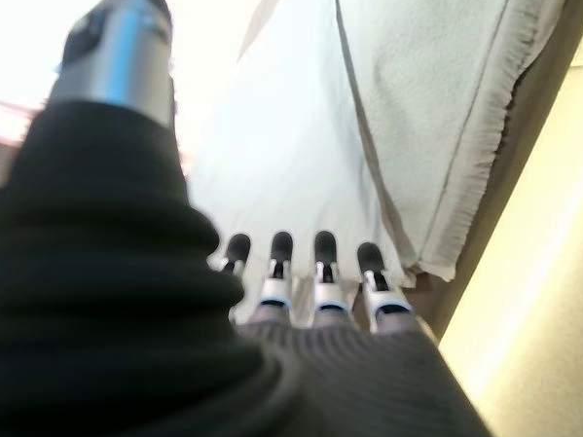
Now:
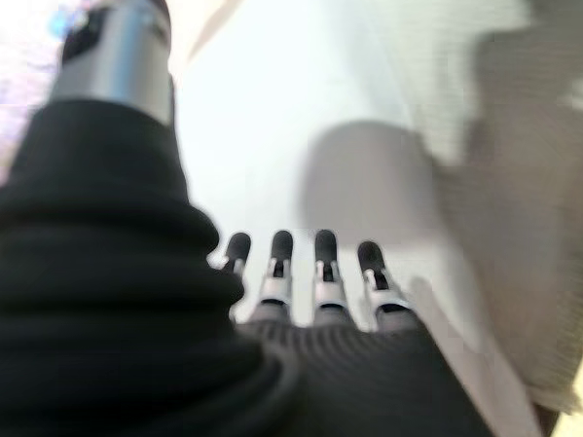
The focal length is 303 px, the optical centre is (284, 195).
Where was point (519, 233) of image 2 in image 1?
[419, 193]
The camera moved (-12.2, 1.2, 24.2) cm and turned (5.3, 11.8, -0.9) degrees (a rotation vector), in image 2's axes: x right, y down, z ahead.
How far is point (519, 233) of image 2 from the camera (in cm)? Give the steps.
In image 1: (419, 193)
Lens distortion: too large to triangulate
Depth ≈ 31.9 cm
